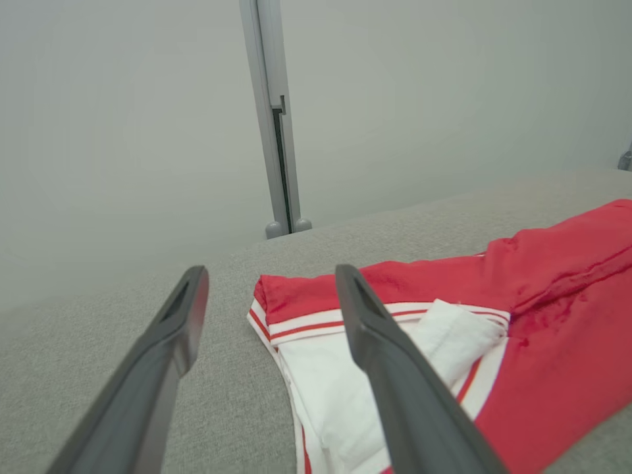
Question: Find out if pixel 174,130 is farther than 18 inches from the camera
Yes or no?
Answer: Yes

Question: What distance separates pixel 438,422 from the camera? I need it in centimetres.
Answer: 5.8 centimetres

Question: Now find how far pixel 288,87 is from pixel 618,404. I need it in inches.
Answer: 23.7 inches

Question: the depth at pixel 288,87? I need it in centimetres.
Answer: 60.3 centimetres

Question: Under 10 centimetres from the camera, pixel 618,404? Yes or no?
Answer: No

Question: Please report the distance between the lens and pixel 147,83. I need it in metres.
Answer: 0.526 metres

